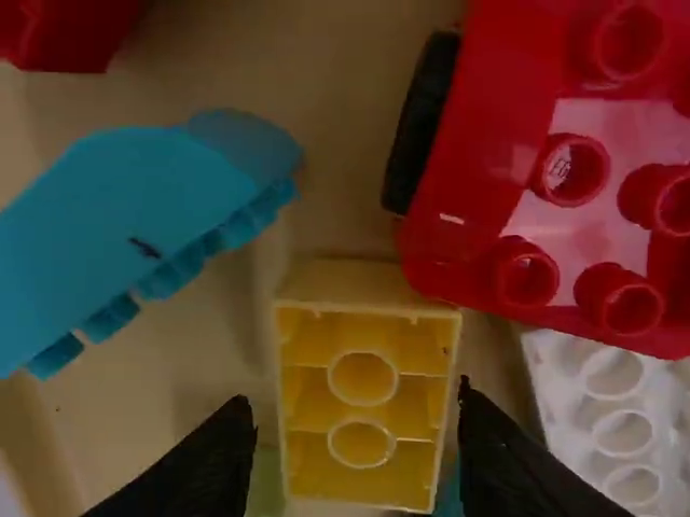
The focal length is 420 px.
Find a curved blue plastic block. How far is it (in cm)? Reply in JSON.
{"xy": [130, 212], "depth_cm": 6.0}
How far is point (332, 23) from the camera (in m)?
0.074
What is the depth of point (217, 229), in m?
0.065
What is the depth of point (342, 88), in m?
0.078
